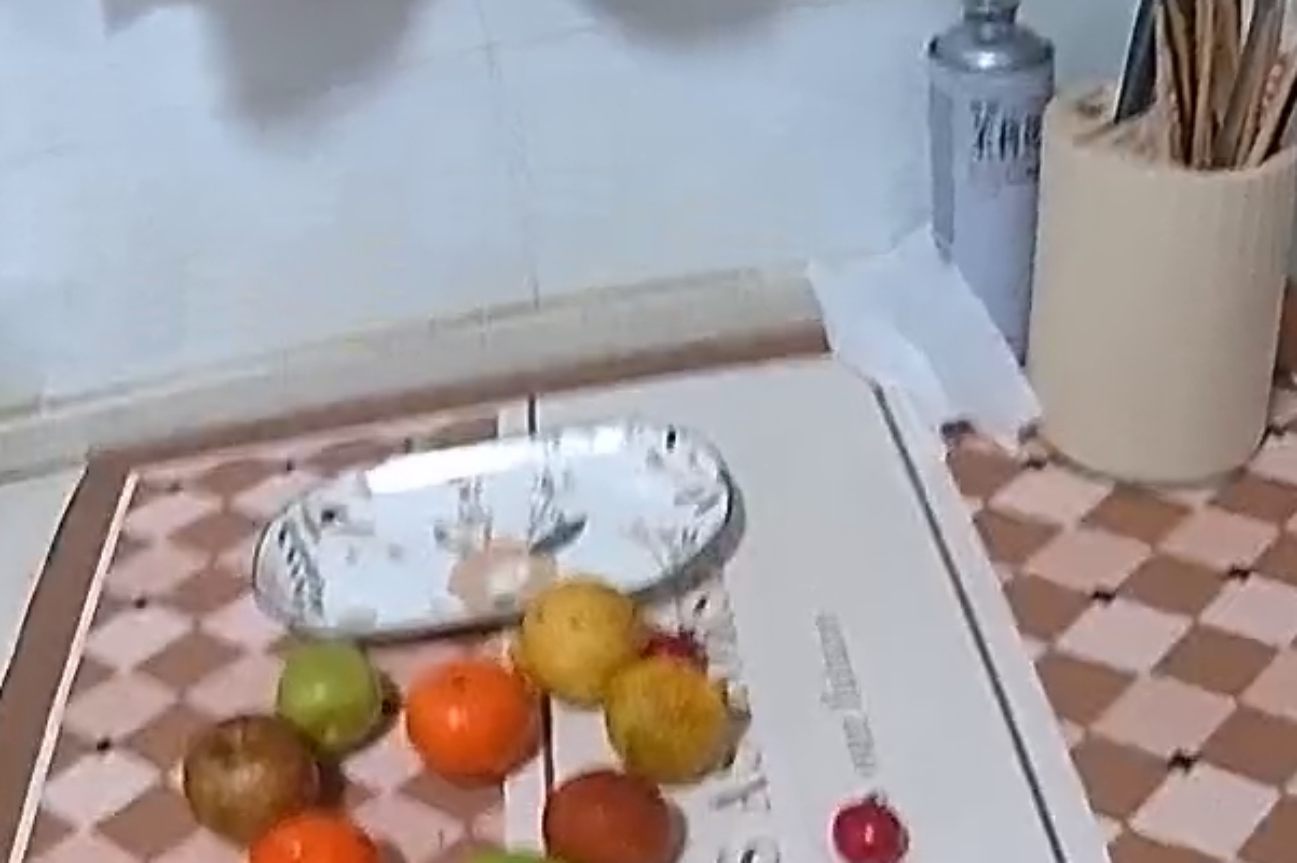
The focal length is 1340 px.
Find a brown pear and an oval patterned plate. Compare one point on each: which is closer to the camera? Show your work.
Brown pear: pixel (244, 777), depth ≈ 61.2 cm
Oval patterned plate: pixel (618, 512), depth ≈ 78.4 cm
Comparison: 61.2 < 78.4
Closer to the camera: brown pear
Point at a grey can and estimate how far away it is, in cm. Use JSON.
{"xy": [989, 156], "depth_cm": 75.8}
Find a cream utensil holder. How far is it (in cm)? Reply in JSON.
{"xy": [1168, 296], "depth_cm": 66.0}
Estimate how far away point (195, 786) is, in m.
0.62
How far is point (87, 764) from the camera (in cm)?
69.9
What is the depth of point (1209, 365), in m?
0.68
